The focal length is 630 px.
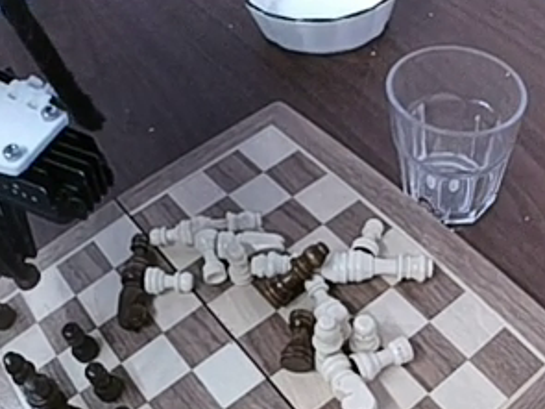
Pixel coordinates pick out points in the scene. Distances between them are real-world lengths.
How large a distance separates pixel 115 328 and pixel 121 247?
6.0 centimetres

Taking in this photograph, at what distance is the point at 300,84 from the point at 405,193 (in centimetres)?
15.6

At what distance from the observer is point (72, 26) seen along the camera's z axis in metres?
0.647

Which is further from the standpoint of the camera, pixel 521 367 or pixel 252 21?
pixel 252 21

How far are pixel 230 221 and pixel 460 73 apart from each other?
177mm

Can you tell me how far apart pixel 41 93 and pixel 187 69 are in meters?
0.311

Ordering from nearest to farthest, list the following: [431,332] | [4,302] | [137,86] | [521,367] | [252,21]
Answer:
[521,367] → [431,332] → [4,302] → [137,86] → [252,21]

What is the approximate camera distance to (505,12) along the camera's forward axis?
1.840 feet

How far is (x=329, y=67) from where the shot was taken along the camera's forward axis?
52.8 cm

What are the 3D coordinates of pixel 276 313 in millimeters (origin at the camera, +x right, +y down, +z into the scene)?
(2, 60, 346)

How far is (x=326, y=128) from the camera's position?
18.83 inches

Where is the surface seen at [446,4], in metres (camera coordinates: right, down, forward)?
(0.169, -0.195, 0.578)

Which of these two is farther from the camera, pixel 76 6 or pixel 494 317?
pixel 76 6

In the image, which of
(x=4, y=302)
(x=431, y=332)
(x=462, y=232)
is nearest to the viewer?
(x=431, y=332)

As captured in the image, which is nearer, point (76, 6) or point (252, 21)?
point (252, 21)

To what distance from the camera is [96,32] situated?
24.71 inches

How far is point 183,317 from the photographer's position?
352 millimetres

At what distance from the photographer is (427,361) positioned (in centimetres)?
31.6

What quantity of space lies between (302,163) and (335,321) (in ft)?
0.466

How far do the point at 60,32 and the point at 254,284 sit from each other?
42.8 cm

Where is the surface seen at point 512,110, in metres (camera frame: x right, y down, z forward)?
(0.146, -0.060, 0.364)

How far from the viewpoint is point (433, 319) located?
1.091 feet

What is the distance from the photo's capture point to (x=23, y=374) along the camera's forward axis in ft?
1.003
